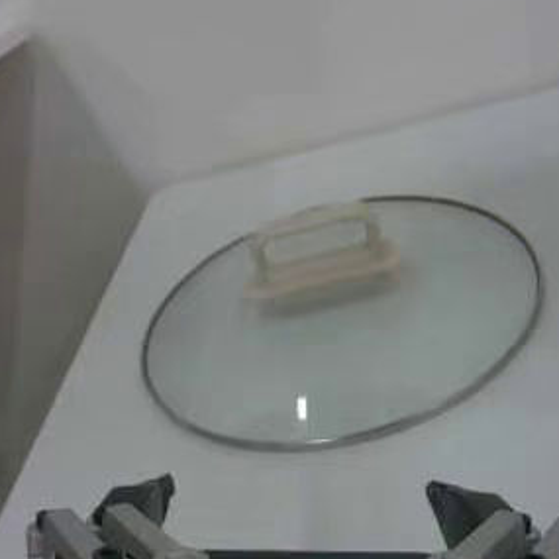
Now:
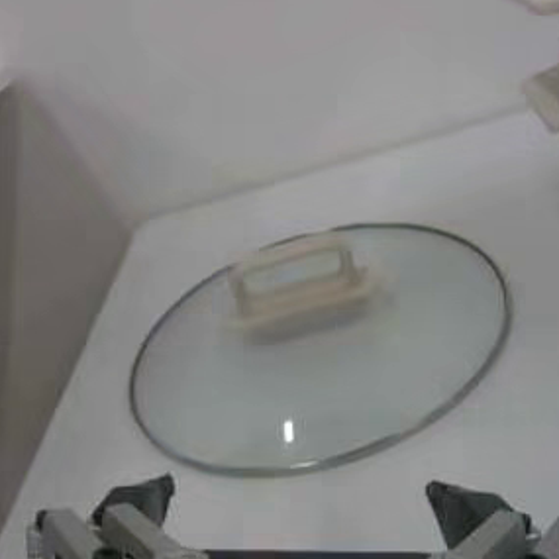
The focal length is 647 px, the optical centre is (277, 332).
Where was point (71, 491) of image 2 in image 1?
[78, 459]
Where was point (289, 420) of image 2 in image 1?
[303, 397]
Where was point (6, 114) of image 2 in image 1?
[21, 71]
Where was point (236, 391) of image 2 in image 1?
[251, 363]
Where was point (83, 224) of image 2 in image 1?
[96, 189]
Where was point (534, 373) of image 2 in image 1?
out of view
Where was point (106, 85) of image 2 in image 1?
[125, 44]
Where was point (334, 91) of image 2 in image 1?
[360, 58]
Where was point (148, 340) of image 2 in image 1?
[160, 308]
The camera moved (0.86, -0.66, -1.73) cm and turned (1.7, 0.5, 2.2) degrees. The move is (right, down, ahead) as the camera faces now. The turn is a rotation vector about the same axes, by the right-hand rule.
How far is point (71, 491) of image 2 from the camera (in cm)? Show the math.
Match in image 1: (78, 459)
Lens distortion: small
Corrected for the turn = (78, 459) rotated by (-1.7, -0.5, -2.2) degrees = (76, 487)
Parallax in x = 76 - 71 = 5 px, too small to triangulate
Estimated depth: about 41.0 cm
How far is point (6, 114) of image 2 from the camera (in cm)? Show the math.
Match in image 1: (21, 71)
Lens distortion: small
Corrected for the turn = (21, 71) rotated by (-1.7, -0.5, -2.2) degrees = (8, 102)
Parallax in y = 102 - 114 = -12 px
Pixels from centre = 102 - 332 = -230 px
Depth = (focal length * move down - pixels from centre * move ahead) / parallax = (647 * (-0.66) - (-230) * (-1.73)) / (-12) = (-427.02 - 397.9) / (-12) = -824.92 / (-12) = 68.7 cm
